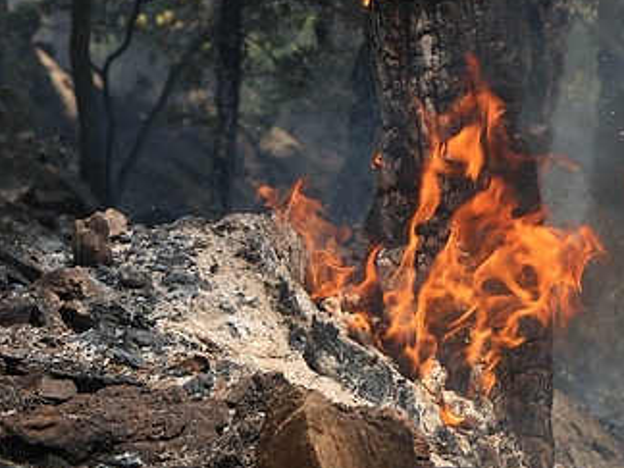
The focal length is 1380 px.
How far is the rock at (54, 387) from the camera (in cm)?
695.3
